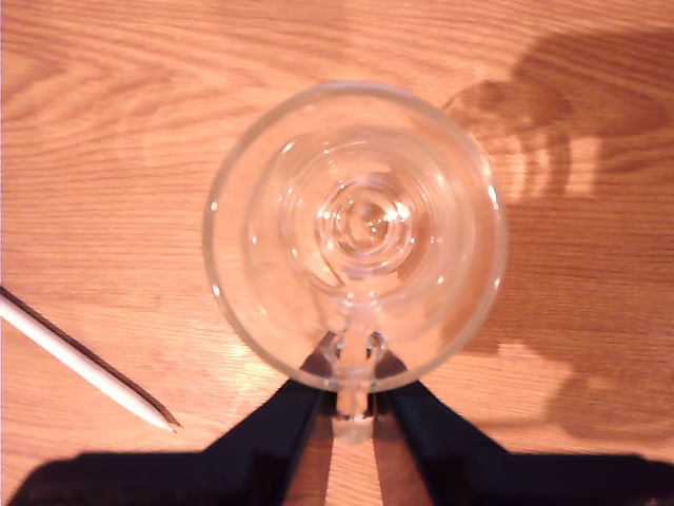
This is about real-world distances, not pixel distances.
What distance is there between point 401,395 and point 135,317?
178mm

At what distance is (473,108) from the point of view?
211 mm

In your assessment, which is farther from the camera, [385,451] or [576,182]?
[576,182]

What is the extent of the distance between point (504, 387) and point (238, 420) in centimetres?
12.5

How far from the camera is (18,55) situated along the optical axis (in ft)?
0.787

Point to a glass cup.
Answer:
[359,232]

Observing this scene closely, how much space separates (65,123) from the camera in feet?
0.779

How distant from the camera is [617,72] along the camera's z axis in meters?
0.202

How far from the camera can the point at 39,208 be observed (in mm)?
241

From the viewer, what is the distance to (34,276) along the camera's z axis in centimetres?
24.3

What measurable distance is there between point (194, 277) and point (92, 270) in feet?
0.174

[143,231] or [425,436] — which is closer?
[425,436]

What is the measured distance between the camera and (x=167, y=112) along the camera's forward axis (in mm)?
230

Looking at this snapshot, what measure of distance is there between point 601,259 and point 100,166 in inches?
9.26

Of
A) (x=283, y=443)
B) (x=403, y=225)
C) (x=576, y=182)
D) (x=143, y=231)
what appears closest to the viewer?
(x=283, y=443)

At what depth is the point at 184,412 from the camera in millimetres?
234

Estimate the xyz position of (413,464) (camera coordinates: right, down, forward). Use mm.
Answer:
(11, 35, 79)

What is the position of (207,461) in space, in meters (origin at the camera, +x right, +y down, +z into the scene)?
(-0.016, 0.024, 0.057)
